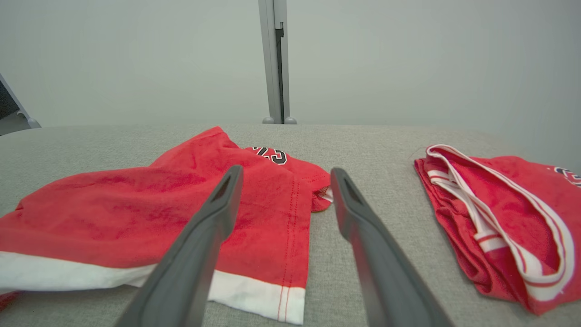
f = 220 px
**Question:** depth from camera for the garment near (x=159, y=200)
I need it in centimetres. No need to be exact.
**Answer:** about 17 cm

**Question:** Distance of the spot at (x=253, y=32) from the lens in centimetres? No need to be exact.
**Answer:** about 57 cm

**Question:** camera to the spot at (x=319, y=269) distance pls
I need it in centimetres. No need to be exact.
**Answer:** about 18 cm

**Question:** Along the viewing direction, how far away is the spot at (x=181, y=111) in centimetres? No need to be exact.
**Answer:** about 73 cm

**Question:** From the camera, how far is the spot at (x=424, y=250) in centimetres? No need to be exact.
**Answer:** about 19 cm

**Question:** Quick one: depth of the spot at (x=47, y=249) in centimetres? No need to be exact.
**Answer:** about 14 cm

